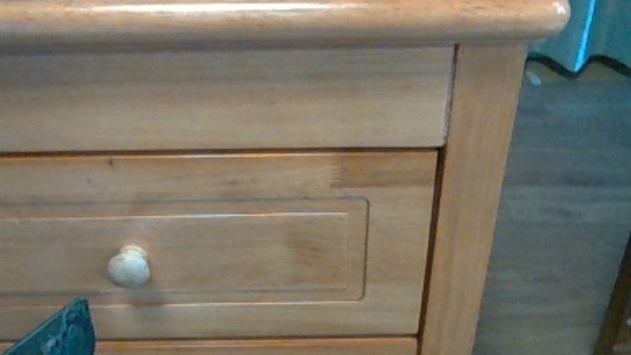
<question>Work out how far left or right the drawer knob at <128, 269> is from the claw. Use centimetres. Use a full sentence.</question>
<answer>The TCP must translate sideways to align with the drawer knob at <128, 269>, by 11.0 centimetres to the left.</answer>
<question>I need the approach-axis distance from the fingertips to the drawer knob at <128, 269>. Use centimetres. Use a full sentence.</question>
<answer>Depth-wise, along the approach, the drawer knob at <128, 269> lies in front of the fingers by 22.9 centimetres.</answer>
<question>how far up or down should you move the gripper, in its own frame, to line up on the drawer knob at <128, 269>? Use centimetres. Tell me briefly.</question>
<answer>It's 17.5 centimetres down.</answer>
